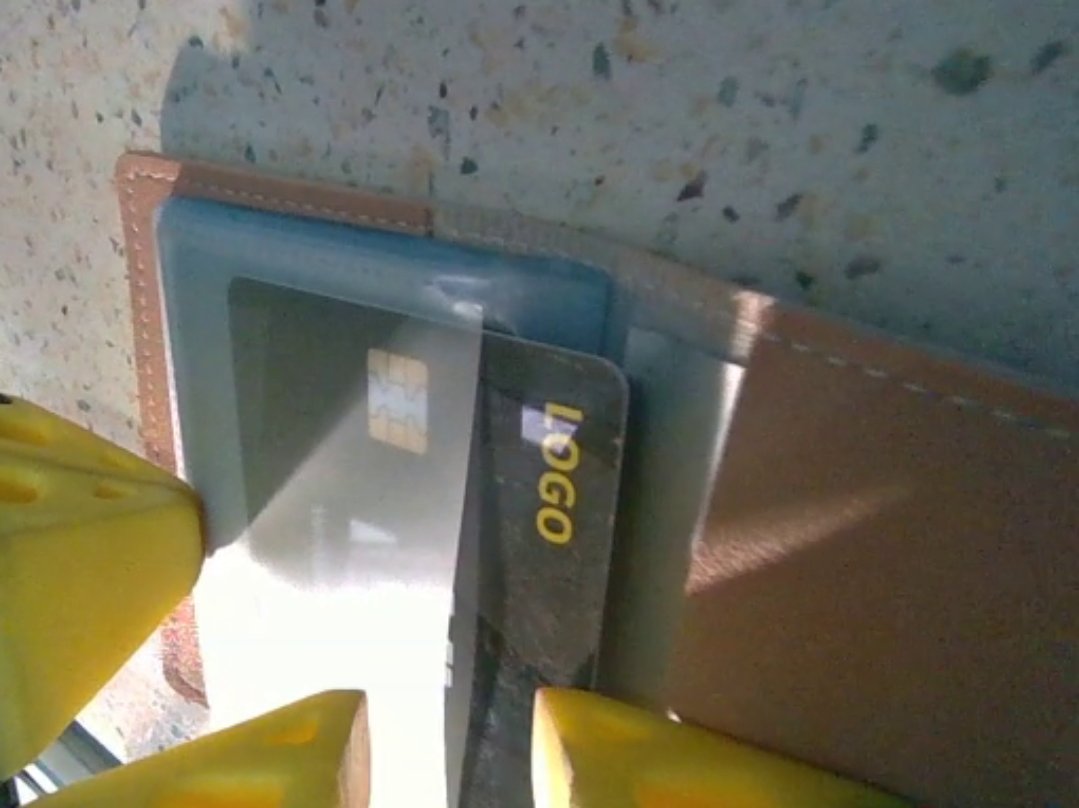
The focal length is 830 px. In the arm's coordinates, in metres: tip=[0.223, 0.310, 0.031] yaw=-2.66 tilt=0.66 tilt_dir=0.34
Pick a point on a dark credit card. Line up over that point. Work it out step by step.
Dark credit card: pixel (551, 544)
Where the gripper would land: (480, 703)
Gap right in the image ≈ 0.008 m
Gap up in the image ≈ 0.024 m
Image right, in the arm's axes = (cos(yaw), sin(yaw)) = (cos(-2.66), sin(-2.66)) = (-0.886, -0.463)
Image up, in the arm's axes = (-sin(yaw), cos(yaw)) = (0.463, -0.886)
Move = gap right × image right + gap up × image up = 0.008 × (-0.886, -0.463) + 0.024 × (0.463, -0.886) = (0.004, -0.025) m
Target = tip + move = (0.223, 0.310) + (0.004, -0.025) = (0.227, 0.285) m
Length of the move = √(0.004² + (-0.025)²) = 0.025 m
Lined up before the move (within 0.02 m)? 0.025 ≥ 0.02, so no
